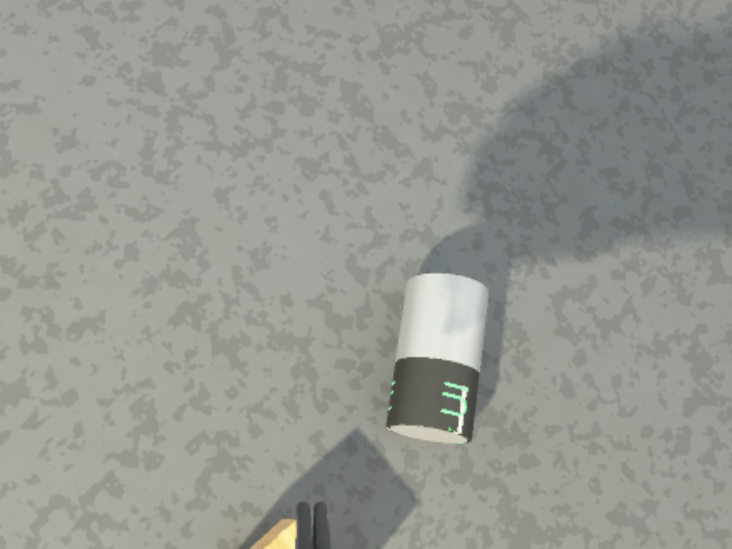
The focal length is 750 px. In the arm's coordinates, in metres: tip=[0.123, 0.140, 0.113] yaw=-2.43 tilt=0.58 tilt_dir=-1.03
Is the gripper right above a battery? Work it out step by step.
Battery: pixel (439, 359)
Going straight down, the gripper lands at: (262, 530)
Error right in the image ≈ 0.062 m
Error up in the image ≈ 0.063 m
Image right, in the arm's axes = (cos(yaw), sin(yaw)) = (cos(-2.43), sin(-2.43)) = (-0.757, -0.653)
Image up, in the arm's axes = (-sin(yaw), cos(yaw)) = (0.653, -0.757)
Move = error right × image right + error up × image up = 0.062 × (-0.757, -0.653) + 0.063 × (0.653, -0.757) = (-0.006, -0.088) m
New position = tip + move = (0.123, 0.140) + (-0.006, -0.088) = (0.117, 0.052) m
Distance to move = √((-0.006)² + (-0.088)²) = 0.088 m
Lined up (within 0.02 m)? 0.088 ≥ 0.02, so no
